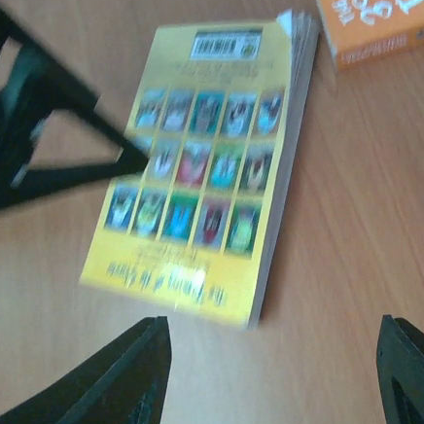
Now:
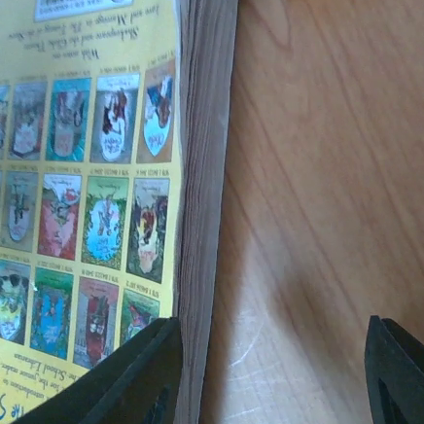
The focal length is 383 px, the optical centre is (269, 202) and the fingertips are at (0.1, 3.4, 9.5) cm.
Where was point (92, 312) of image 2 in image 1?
[210, 216]
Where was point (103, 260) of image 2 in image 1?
[221, 188]
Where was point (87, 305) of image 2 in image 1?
[206, 213]
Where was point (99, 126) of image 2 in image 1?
[227, 119]
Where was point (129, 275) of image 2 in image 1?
[240, 195]
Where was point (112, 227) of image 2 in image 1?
[230, 170]
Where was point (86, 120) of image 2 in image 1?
[218, 114]
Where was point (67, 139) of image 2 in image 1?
[204, 124]
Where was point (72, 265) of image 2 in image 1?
[199, 190]
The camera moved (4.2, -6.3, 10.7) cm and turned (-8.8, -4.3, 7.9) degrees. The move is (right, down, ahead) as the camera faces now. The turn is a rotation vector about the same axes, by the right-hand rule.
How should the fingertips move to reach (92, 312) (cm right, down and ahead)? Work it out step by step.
Match in image 1: (210, 216)
Lens distortion: small
With the camera's turn undone = (210, 216) rotated by (8.8, 4.3, -7.9) degrees = (237, 163)
Disparity in y = 163 - 312 = -149 px
Pixels from centre = 163 - 202 = -39 px
Depth = (focal length * move down - pixels from centre * move ahead) / disparity = (383 * (-6.3) - (-39) * 10.7) / (-149) = (-2412.9 - (-417.3)) / (-149) = -1995.6 / (-149) = 13.4 cm
Right of the camera = (x - centre x) * depth / focal length = (92 - 269) * 13.4 / 383 = -6.2 cm
Down from the camera = (y - centre y) * depth / focal length = (312 - 202) * 13.4 / 383 = 3.8 cm
Offset = (right, down, depth) - fingertips = (-6.2, 3.8, 13.4) - (0.1, 3.4, 9.5) = (-6.3, 0.4, 3.9) cm
Between the fingers? no
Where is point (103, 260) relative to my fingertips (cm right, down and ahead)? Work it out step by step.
Match in image 1: (221, 188)
Lens distortion: small
With the camera's turn undone = (221, 188) rotated by (8.8, 4.3, -7.9) degrees = (244, 134)
Disparity in x = 244 - 103 = 141 px
Pixels from centre = 244 - 269 = -25 px
Depth = (focal length * move right - pixels from centre * move ahead) / disparity = (383 * 4.2 - (-25) * 10.7) / 141 = (1608.6 - (-267.5)) / 141 = 1876.1 / 141 = 13.3 cm
Right of the camera = (x - centre x) * depth / focal length = (103 - 269) * 13.3 / 383 = -5.8 cm
Down from the camera = (y - centre y) * depth / focal length = (260 - 202) * 13.3 / 383 = 2.0 cm
Offset = (right, down, depth) - fingertips = (-5.8, 2.0, 13.3) - (0.1, 3.4, 9.5) = (-5.9, -1.4, 3.8) cm
Between the fingers? no
